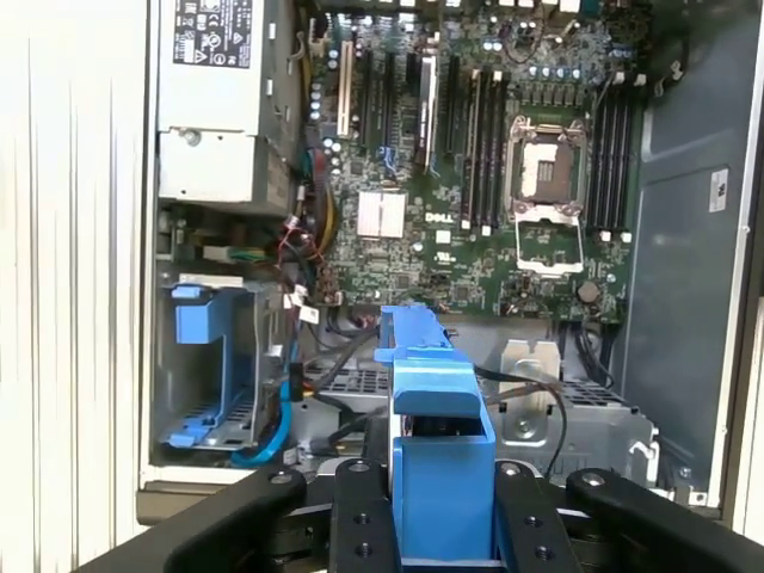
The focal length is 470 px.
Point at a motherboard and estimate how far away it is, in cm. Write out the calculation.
Pixel: (475, 125)
Edge pixels: (314, 145), (636, 164)
Size in pixels = sqrt((636 - 314)**2 + (164 - 145)**2) = 323 px
Physical size ~ 31.2 cm
Depth = focal length * physical size / size in pixels = 470 * 31.2 / 323 = 45.4 cm
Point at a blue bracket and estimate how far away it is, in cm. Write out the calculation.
Pixel: (444, 466)
Edge pixels: (394, 438), (491, 426)
Size in pixels = sqrt((491 - 394)**2 + (438 - 426)**2) = 98 px
Physical size ~ 2.1 cm
Depth = focal length * physical size / size in pixels = 470 * 2.1 / 98 = 10.1 cm
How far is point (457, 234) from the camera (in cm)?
45.7
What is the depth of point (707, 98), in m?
0.365
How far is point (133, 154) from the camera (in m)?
0.304
